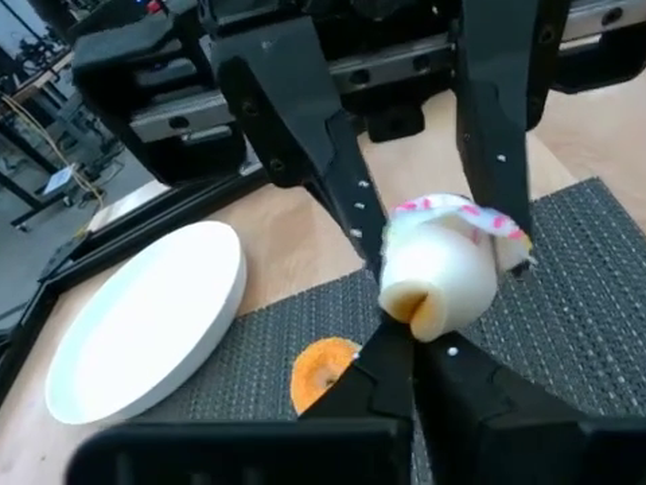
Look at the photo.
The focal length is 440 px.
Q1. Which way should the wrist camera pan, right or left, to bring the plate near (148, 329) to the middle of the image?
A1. left

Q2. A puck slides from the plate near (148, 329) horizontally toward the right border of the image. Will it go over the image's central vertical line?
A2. yes

